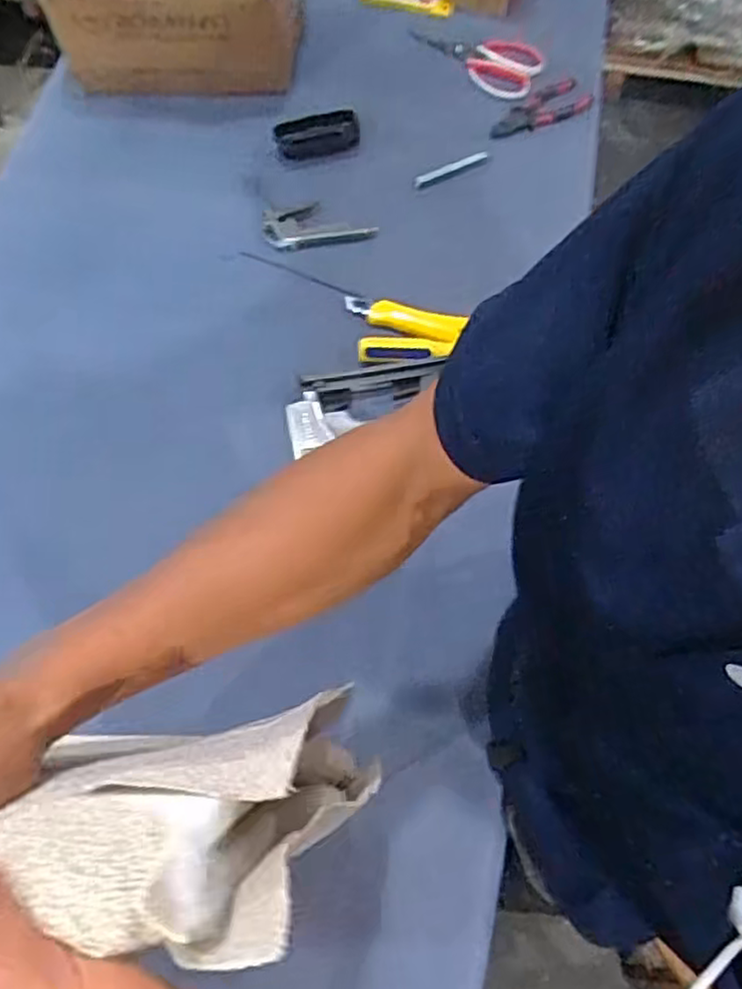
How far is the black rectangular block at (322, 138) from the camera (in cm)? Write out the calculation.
Edge pixels: (274, 142), (359, 127)
Actual size ≈ 11.3 cm
Size in pixels = √((359 - 274)² + (142 - 127)²) = 86 px
Focal length ≈ 700 px
Distance from the camera = focal length × actual size / size in pixels = 700 × 11.3 / 86 = 92.0 cm
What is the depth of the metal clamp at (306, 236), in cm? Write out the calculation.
Edge pixels: (267, 242), (377, 227)
Actual size ≈ 13.8 cm
Size in pixels = √((377 - 267)² + (242 - 227)²) = 111 px
Distance from the camera = focal length × actual size / size in pixels = 700 × 13.8 / 111 = 87.0 cm
